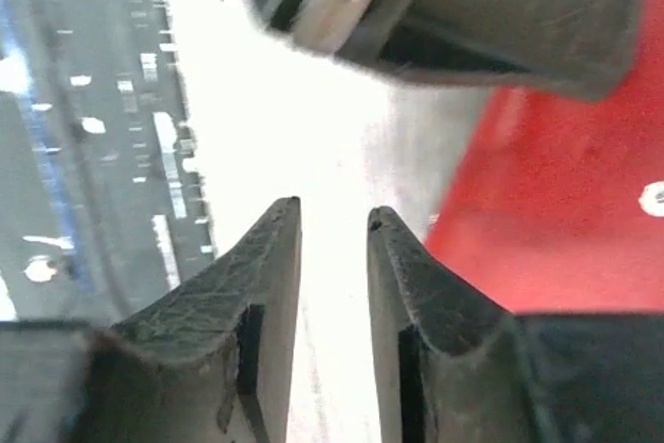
the small red leather card holder at pixel 622,198 L/R - right
